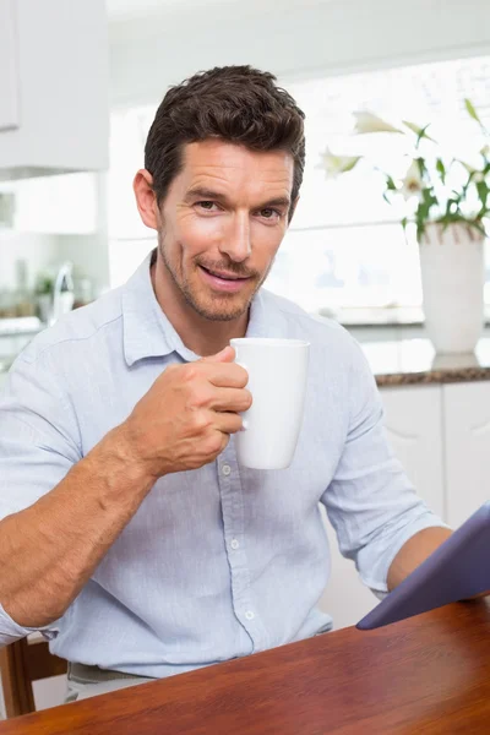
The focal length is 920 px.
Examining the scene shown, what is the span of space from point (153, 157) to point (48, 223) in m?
5.23

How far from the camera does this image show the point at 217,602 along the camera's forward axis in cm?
118

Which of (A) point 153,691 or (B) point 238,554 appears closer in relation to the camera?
(A) point 153,691

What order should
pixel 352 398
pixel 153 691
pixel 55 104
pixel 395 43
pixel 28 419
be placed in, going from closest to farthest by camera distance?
1. pixel 153 691
2. pixel 28 419
3. pixel 352 398
4. pixel 55 104
5. pixel 395 43

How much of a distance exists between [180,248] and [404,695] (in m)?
0.63

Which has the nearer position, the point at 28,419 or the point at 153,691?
the point at 153,691

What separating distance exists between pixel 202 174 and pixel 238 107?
0.09 metres

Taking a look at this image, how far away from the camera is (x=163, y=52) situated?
6.52m

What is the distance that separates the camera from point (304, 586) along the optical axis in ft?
4.11

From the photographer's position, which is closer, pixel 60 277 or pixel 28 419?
pixel 28 419

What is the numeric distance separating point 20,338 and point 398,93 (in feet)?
9.12

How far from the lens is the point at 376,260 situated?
230 inches

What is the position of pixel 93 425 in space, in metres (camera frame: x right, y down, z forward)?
(-0.19, 0.07, 1.16)

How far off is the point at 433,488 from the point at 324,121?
4.14 m

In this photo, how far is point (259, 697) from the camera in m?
0.75

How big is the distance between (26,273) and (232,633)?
5672mm

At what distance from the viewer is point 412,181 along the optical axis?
246 centimetres

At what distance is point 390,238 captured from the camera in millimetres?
5766

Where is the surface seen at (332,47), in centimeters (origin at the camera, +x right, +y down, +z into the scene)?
(56, -206, 591)

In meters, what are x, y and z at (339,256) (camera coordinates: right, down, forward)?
(0.61, -0.72, 5.95)

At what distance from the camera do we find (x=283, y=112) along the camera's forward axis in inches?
46.1

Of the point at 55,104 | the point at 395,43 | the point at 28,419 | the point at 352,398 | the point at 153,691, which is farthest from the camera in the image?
the point at 395,43

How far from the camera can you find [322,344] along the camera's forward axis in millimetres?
1349
